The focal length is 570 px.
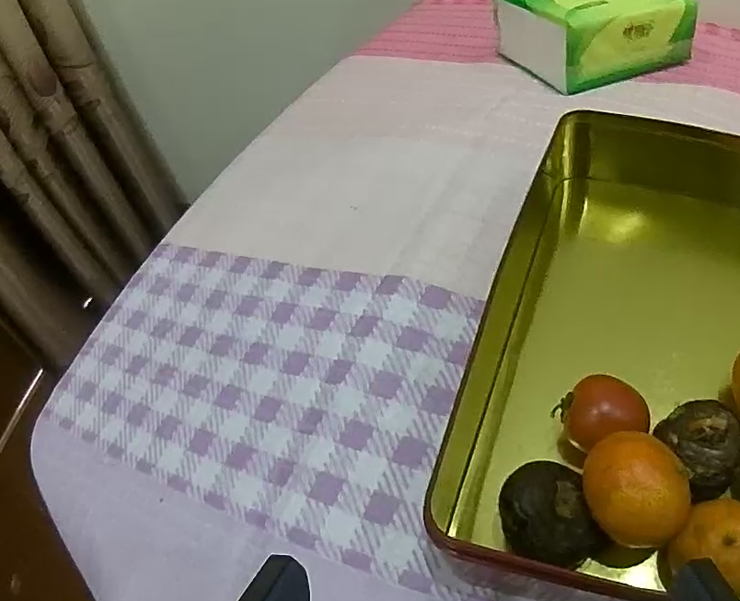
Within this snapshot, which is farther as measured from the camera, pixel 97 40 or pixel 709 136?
pixel 97 40

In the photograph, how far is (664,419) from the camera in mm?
207

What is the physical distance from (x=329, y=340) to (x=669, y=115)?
27.8 centimetres

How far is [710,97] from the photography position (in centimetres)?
35.1

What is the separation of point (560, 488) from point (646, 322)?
105 millimetres

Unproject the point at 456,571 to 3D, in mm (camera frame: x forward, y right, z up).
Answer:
(191, 30, -100)

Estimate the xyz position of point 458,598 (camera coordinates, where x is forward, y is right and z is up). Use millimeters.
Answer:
(184, 30, -108)

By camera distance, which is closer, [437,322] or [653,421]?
[653,421]

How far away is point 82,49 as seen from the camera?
874mm

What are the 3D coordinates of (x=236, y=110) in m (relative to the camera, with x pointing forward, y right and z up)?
(0.897, -0.231, 0.319)

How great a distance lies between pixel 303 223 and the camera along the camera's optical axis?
1.128 ft

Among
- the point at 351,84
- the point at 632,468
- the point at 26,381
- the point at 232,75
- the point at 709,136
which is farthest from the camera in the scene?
the point at 26,381

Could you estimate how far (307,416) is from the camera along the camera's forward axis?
254 millimetres

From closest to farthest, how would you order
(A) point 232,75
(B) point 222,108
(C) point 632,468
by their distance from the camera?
(C) point 632,468, (A) point 232,75, (B) point 222,108

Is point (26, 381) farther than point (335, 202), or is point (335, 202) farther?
point (26, 381)

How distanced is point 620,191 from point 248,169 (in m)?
0.25

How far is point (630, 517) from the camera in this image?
0.501ft

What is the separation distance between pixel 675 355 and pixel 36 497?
3.760ft

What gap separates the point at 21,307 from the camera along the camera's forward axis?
0.91 meters

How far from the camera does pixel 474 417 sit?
202 millimetres

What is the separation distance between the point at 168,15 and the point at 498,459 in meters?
0.87

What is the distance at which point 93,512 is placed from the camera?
10.01 inches

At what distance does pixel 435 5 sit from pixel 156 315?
1.430ft
